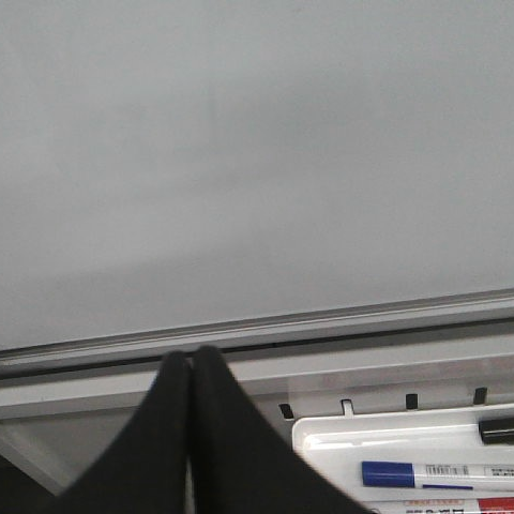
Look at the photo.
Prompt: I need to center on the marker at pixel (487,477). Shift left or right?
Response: right

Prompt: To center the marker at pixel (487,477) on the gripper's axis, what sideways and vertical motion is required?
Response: 0.168 m right; 0.159 m down

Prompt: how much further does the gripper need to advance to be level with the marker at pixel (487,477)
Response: around 0.136 m

